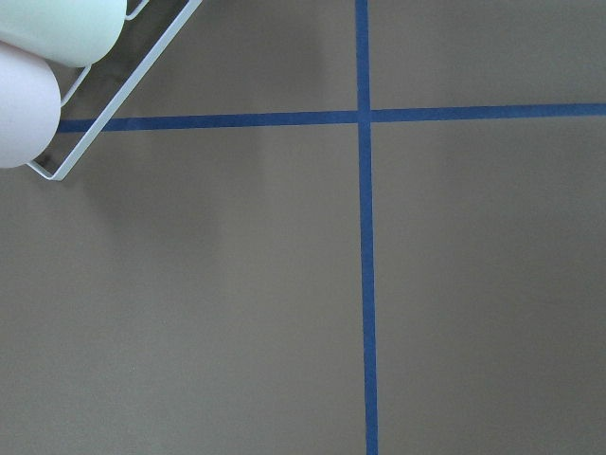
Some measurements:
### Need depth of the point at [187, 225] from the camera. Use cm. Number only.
35.4

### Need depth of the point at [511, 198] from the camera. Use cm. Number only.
35.2

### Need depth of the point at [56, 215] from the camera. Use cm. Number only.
35.4

